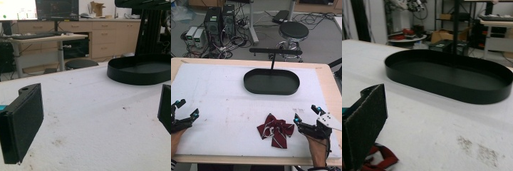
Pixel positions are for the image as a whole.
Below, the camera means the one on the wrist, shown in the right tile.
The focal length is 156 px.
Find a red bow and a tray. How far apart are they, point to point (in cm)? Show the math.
Red bow: pixel (385, 158), depth ≈ 16.6 cm
Tray: pixel (451, 76), depth ≈ 35.5 cm
Gap in the image plane ≈ 13.5 cm
Depth gap = 35.5 - 16.6 = 18.9 cm
Straight-line distance = √(gap in the image plane² + depth gap²) = √(13.5² + 18.9²) = 23.2 cm
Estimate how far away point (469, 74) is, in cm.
36.6
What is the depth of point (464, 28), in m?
3.126
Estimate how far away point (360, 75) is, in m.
0.361
